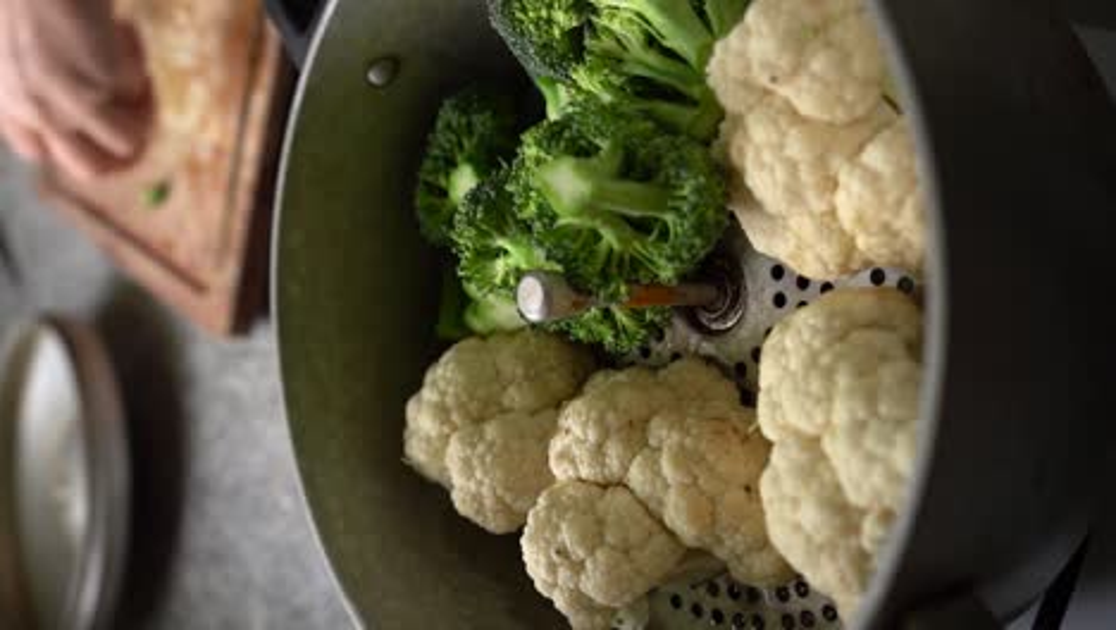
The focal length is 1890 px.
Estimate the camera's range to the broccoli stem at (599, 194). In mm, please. 543 mm from the camera.
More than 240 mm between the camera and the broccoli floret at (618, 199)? Yes
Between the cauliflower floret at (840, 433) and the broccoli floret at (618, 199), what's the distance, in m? roughly 0.100 m
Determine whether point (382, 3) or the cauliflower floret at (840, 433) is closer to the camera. I'd say the cauliflower floret at (840, 433).
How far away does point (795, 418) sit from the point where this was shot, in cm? Estimated at 50.7 cm.
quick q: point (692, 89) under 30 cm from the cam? No
